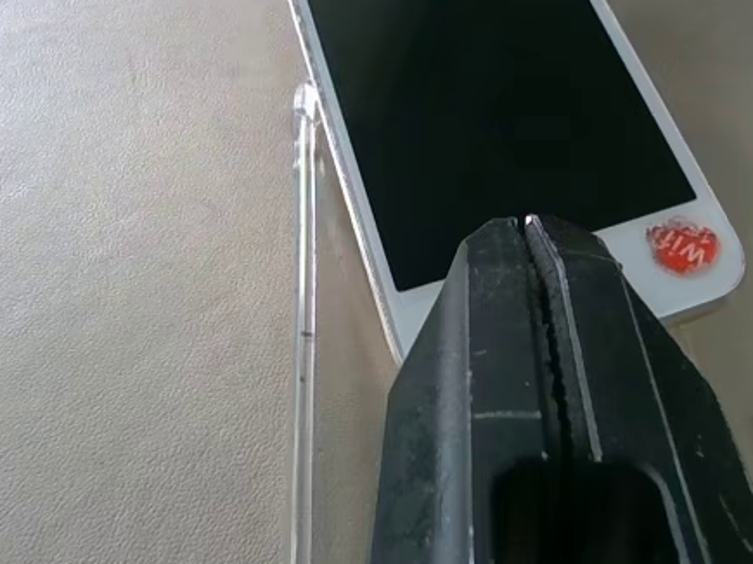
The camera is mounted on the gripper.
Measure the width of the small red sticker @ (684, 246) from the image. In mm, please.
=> My estimate is 11 mm.
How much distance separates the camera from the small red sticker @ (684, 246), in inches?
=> Maybe 4.4 in.
